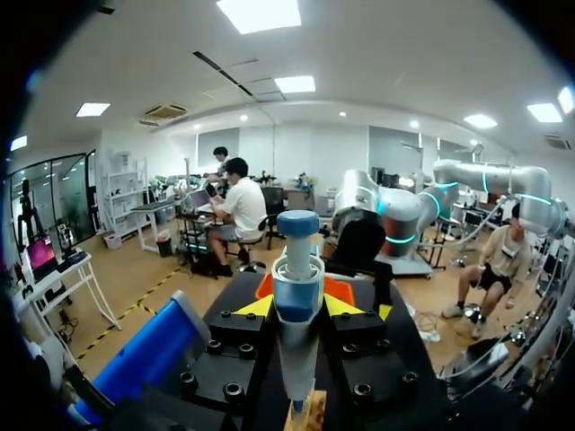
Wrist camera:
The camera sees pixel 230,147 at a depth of 5.21 meters.
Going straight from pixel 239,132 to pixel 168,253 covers 4.14 meters.
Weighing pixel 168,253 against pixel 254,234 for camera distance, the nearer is pixel 254,234.
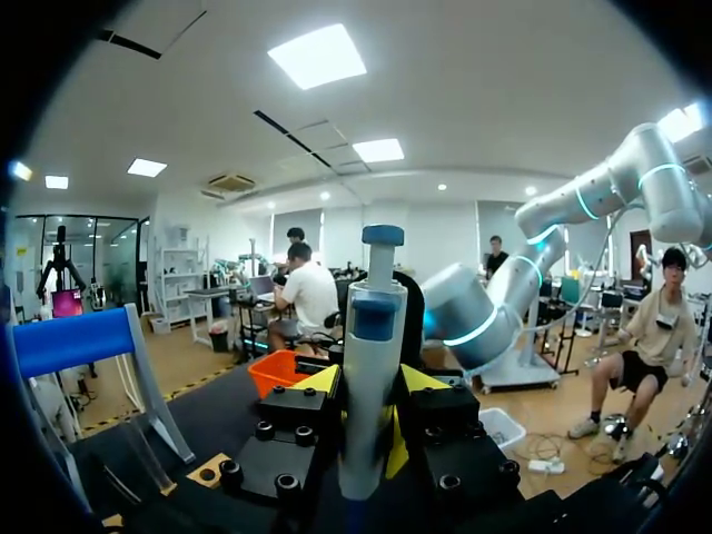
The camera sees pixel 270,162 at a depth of 3.04 meters.
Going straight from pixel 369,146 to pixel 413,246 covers 2.81 meters.
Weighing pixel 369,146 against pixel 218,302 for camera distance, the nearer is pixel 369,146.
